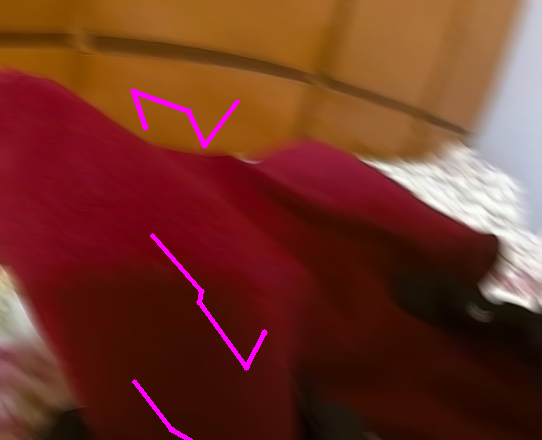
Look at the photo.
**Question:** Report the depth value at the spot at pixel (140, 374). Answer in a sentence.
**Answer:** The spot at pixel (140, 374) appears at a camera distance of 8.0 centimeters.

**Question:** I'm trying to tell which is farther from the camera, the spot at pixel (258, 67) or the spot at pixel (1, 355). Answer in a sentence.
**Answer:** Of the spot at pixel (258, 67) and the spot at pixel (1, 355), the one with the larger depth is the spot at pixel (258, 67).

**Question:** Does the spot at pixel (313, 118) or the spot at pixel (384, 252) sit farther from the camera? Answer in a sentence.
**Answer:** Depth comparison of the spot at pixel (313, 118) and the spot at pixel (384, 252): the farther is the spot at pixel (313, 118).

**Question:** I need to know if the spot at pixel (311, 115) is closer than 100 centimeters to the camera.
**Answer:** yes

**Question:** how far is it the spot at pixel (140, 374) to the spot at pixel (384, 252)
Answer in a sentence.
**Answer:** Between the spot at pixel (140, 374) and the spot at pixel (384, 252), the distance is 12.1 centimeters.

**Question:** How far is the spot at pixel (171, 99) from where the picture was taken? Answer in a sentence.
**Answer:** In this image, the depth of the spot at pixel (171, 99) is roughly 50.3 centimeters.

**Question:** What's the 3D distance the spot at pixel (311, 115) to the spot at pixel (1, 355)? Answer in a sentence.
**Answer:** The spot at pixel (311, 115) and the spot at pixel (1, 355) are 59.9 centimeters apart.

